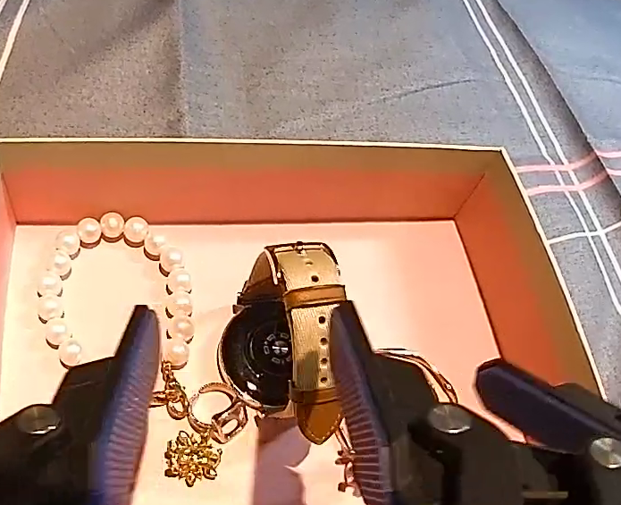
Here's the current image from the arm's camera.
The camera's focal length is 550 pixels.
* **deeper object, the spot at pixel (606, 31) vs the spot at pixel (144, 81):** The spot at pixel (606, 31).
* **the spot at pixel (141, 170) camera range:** 0.18 m.
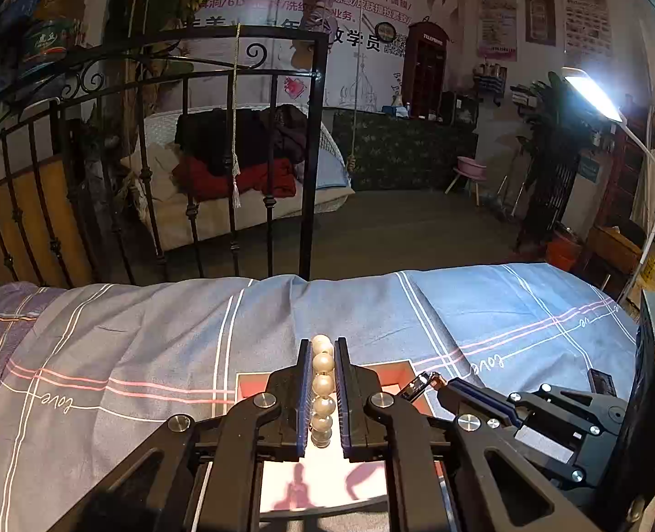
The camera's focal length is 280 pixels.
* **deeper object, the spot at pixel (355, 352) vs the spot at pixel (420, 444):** The spot at pixel (355, 352).
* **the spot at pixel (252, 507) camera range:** 0.04 m.
